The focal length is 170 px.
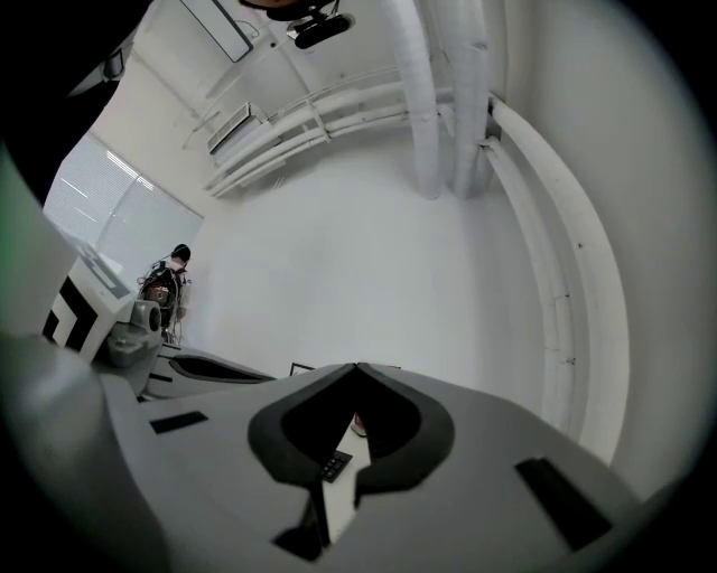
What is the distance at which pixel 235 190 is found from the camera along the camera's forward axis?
2150 millimetres

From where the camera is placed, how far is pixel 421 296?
0.759 m

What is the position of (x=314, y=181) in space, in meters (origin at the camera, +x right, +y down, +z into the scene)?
(-0.438, -0.987, 1.473)

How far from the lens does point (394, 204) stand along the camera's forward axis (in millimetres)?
1017

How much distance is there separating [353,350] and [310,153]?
2328 mm

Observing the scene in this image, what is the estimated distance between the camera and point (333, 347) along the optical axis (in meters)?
0.820

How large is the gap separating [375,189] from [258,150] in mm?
1529

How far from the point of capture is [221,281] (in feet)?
4.848

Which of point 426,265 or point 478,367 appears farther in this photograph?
point 426,265

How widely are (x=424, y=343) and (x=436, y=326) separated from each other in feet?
0.298

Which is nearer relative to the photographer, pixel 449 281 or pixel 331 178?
pixel 449 281

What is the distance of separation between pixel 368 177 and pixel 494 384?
1.509 m

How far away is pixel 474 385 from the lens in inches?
21.46

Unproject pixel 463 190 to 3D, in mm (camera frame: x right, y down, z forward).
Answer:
(603, -537, 820)

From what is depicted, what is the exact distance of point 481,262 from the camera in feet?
2.322

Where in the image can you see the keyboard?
(334, 465)

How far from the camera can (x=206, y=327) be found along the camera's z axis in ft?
4.348

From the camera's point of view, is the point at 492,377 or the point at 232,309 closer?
the point at 492,377
